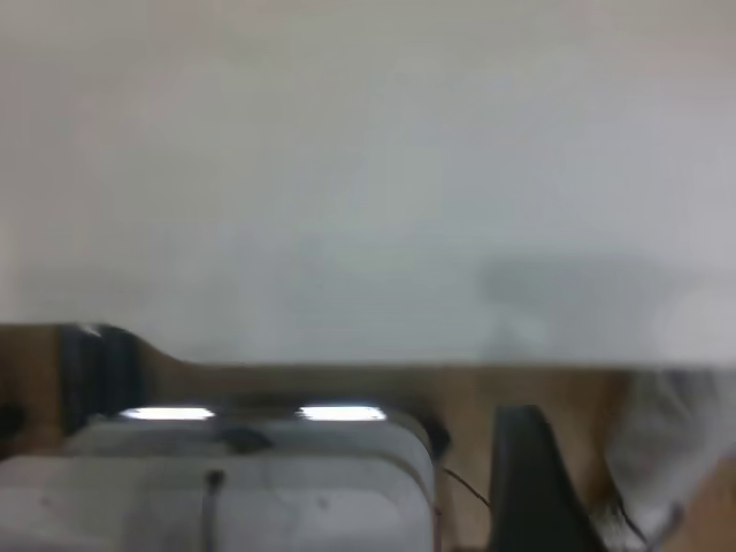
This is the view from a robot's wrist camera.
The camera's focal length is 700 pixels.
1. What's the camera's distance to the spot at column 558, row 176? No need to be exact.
39 centimeters
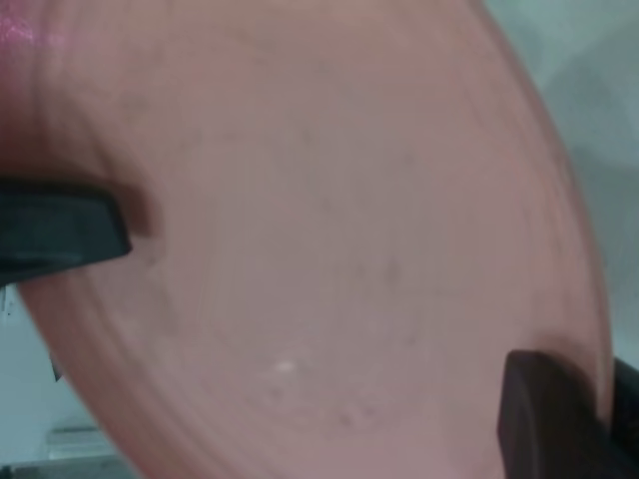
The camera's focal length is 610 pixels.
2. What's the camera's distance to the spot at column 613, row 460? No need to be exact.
9 centimeters
